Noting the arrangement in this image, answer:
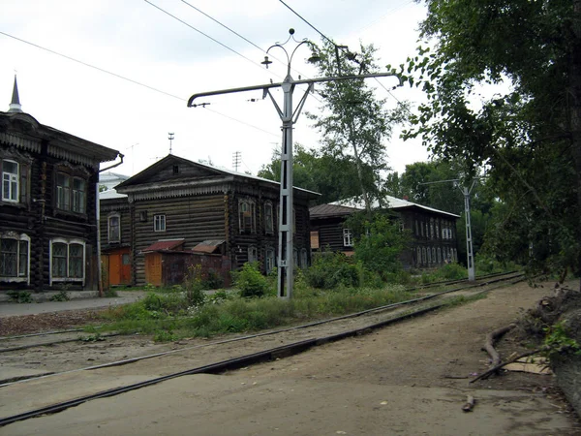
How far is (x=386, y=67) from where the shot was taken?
31.6ft

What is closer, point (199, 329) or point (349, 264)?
point (199, 329)

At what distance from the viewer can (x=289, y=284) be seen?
53.4 feet

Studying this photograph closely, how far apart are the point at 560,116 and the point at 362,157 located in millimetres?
27709

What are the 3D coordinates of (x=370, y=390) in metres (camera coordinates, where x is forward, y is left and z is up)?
(6.26, -0.85, -1.84)

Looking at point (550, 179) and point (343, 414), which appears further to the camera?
point (550, 179)

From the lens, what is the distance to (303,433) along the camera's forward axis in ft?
15.3

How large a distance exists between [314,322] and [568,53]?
825cm

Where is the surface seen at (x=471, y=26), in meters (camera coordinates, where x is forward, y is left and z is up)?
(9.43, -2.90, 3.07)

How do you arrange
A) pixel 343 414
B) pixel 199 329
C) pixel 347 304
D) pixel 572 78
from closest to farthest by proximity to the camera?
pixel 343 414
pixel 572 78
pixel 199 329
pixel 347 304

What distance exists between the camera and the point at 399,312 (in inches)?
647

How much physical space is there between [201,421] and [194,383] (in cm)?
179

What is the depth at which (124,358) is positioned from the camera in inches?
363

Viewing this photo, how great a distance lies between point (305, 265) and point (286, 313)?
26.7m

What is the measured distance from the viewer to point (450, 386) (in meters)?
6.49

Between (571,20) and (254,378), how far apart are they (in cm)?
684

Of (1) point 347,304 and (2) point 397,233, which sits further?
(2) point 397,233

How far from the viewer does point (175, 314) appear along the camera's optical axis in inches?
623

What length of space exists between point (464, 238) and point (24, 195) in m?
57.3

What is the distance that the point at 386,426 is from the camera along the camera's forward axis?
4.84m

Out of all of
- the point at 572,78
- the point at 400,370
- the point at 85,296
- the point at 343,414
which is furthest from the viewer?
the point at 85,296

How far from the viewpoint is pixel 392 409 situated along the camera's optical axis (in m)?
5.44

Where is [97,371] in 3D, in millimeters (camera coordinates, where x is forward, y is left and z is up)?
(7875, 2593, -2060)
